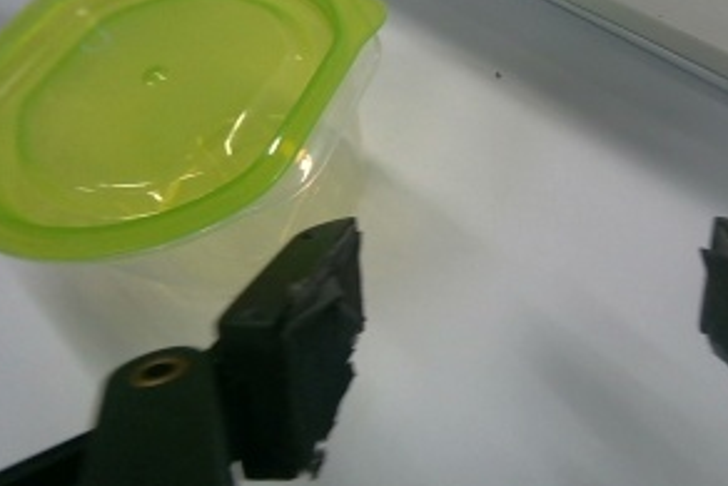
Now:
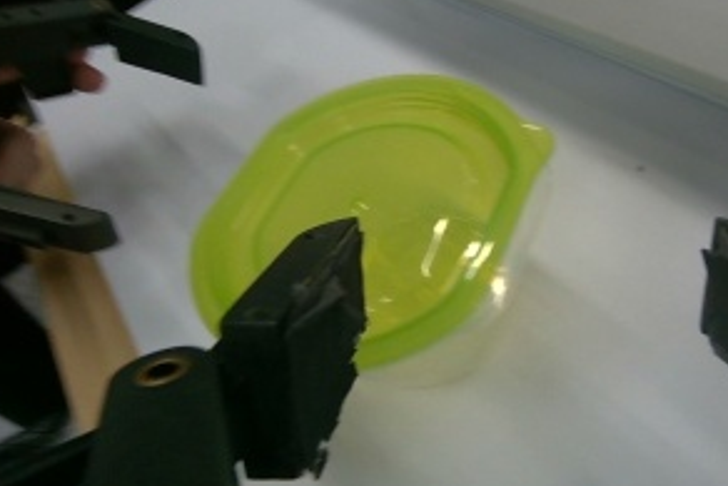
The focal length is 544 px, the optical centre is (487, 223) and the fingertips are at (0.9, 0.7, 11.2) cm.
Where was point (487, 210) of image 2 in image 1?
[303, 83]
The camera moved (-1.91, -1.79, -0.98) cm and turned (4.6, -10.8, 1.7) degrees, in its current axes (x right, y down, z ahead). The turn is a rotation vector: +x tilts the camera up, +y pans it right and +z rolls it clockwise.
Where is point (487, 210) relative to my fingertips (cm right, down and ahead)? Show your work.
Match in image 1: (303, 83)
Lens distortion: small
Corrected for the turn = (303, 83) rotated by (-4.6, 10.8, -1.7) degrees = (411, 138)
Parallax in x = 411 - 487 = -76 px
Pixels from centre = 411 - 487 = -76 px
Depth = (focal length × move right - pixels from centre × move ahead) / parallax = (544 × (-1.91) - (-76) × (-0.98)) / (-76) = (-1039.04 - 74.48) / (-76) = -1113.52 / (-76) = 14.7 cm
Right of the camera = (x - centre x) × depth / focal length = (487 - 487) × 14.7 / 544 = 0.0 cm
Down from the camera = (y - centre y) × depth / focal length = (210 - 223) × 14.7 / 544 = -0.4 cm
Offset = (right, down, depth) - fingertips = (0.0, -0.4, 14.7) - (0.9, 0.7, 11.2) = (-0.9, -1.1, 3.5) cm
If I closed now, would that point be between the fingertips? no
